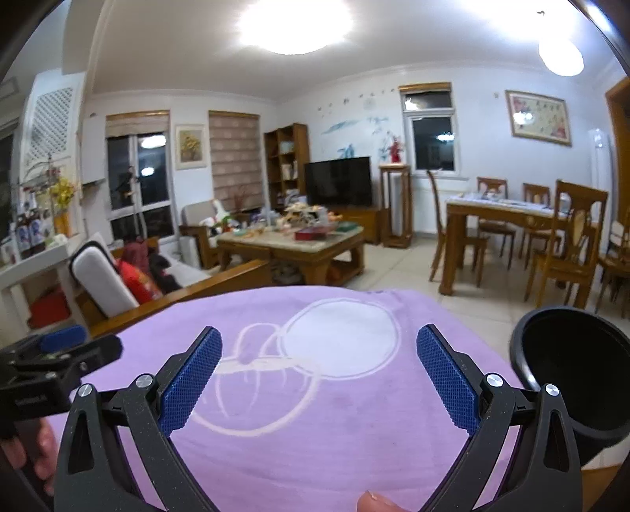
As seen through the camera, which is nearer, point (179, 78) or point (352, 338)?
point (352, 338)

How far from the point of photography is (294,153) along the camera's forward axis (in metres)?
4.100

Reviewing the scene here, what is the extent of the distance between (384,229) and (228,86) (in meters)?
3.536

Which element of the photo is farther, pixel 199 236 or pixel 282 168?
pixel 282 168

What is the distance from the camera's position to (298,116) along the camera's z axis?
4.126m

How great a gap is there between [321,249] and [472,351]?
1.655 meters

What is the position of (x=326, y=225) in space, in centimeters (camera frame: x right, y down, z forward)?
(10.0, -34.8, 215.4)

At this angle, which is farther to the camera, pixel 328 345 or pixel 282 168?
pixel 282 168

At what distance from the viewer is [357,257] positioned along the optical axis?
7.975 feet

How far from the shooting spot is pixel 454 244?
1.735 m

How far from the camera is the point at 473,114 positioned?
2441mm

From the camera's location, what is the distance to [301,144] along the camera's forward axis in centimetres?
404.9

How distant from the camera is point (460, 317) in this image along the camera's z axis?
1.542 meters

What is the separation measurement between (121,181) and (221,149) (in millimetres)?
1798

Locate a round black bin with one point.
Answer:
(575, 370)

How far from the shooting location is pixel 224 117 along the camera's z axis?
354.9 cm

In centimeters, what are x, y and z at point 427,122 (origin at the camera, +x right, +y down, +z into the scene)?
(169.9, -215.3, 296.8)

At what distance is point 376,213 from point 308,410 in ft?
11.079
